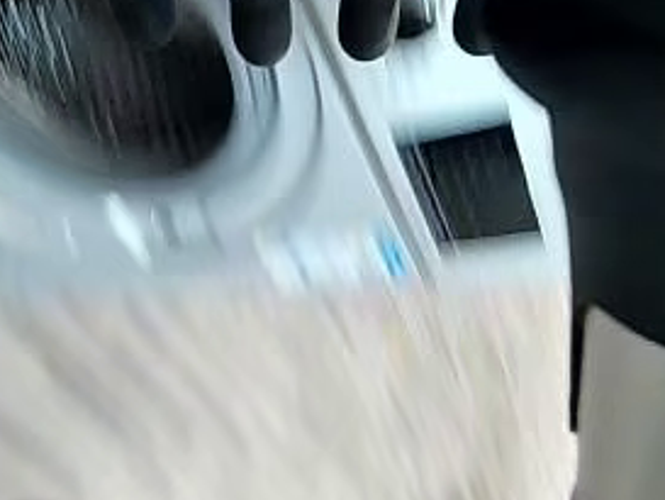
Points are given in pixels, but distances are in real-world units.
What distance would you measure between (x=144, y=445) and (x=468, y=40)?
1.14 metres

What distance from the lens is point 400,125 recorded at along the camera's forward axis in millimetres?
588

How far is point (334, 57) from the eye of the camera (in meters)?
0.57

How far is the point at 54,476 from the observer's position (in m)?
1.04

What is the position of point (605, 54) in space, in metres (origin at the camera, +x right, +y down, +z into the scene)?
(0.024, -0.017, 0.065)

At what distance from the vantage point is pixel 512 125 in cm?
55.8

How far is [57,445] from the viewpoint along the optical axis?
103.9 centimetres

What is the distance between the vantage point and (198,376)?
4.295 feet

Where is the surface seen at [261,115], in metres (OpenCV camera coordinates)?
(-0.060, -0.114, 0.637)

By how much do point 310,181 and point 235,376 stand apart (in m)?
0.81

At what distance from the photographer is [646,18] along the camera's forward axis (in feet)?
0.20

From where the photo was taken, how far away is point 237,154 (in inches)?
26.62

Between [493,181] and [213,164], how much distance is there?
0.838 ft

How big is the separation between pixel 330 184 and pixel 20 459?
604mm

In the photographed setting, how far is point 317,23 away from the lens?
54.9 centimetres

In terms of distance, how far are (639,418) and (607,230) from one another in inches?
1.10

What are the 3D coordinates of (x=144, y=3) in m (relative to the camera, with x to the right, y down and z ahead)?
(-0.044, -0.058, 0.178)
